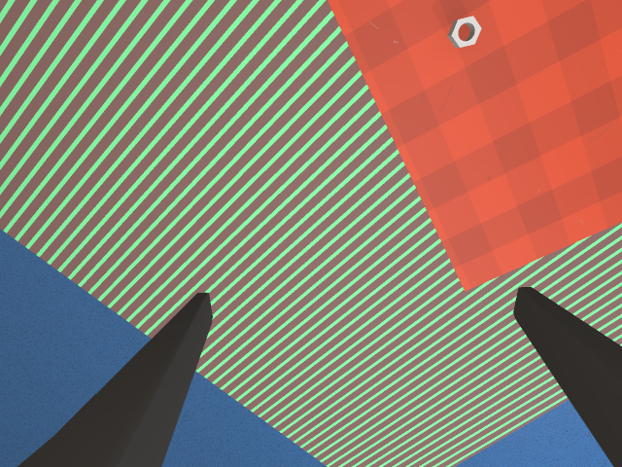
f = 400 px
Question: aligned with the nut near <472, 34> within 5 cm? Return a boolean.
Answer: false

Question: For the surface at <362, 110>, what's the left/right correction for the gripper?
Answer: 2.0 cm to the right, roughly.

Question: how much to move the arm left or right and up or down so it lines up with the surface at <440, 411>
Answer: Approximately 10.8 cm to the right and 25.5 cm down.

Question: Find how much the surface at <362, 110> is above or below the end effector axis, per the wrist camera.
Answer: Offset is 2.2 cm up.

